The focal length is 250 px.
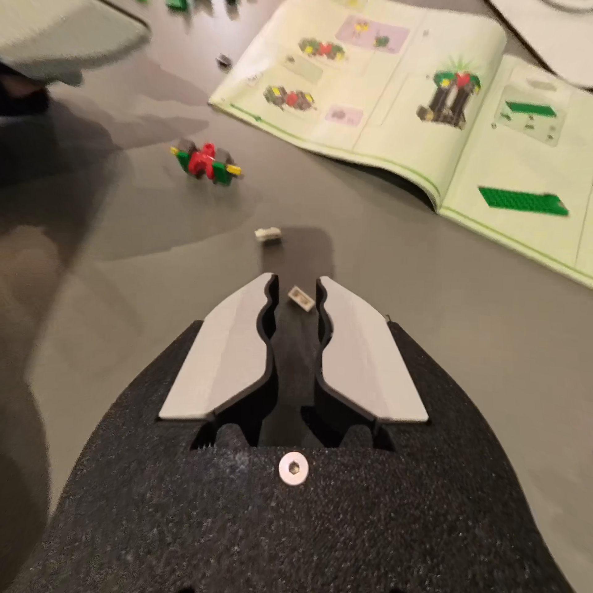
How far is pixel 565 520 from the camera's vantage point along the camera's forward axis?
14.1 cm

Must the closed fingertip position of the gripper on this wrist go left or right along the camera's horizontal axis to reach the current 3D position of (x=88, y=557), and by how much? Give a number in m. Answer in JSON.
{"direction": "left", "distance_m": 0.033}

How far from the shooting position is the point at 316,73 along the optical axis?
203 mm

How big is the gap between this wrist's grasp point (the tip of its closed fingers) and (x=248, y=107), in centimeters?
14.8

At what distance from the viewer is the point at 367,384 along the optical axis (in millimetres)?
71

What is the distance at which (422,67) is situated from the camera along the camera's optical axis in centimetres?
19.6

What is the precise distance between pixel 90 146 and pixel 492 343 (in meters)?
0.307

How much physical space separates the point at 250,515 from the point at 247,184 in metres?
0.181

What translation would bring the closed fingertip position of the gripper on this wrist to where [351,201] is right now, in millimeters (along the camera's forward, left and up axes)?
(37, -40, 59)

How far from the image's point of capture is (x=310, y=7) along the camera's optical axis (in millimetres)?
218

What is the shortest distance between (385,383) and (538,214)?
8.23 inches

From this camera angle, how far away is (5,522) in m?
0.126

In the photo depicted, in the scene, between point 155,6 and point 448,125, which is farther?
point 155,6

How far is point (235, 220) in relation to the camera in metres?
0.171

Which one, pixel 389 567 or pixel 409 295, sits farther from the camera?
pixel 409 295

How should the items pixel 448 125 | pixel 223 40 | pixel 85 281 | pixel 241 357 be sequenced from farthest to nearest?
pixel 223 40 → pixel 448 125 → pixel 85 281 → pixel 241 357

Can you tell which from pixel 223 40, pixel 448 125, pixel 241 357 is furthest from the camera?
pixel 223 40

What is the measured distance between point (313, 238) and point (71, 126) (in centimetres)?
19.2

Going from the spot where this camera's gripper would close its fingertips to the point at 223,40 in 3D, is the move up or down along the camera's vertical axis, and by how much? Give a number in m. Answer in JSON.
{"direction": "up", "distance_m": 0.202}

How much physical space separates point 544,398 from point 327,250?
6.55 inches

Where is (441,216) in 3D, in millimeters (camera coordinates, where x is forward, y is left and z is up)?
(182, -106, 59)

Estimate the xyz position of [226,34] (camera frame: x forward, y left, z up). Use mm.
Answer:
(207, 58, 218)

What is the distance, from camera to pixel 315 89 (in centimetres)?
19.9

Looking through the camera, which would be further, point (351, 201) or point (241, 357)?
point (351, 201)

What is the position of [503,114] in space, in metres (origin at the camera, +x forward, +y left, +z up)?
(0.204, -0.170, 0.149)

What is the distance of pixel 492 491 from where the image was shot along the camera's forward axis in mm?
50

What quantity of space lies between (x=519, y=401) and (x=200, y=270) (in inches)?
8.57
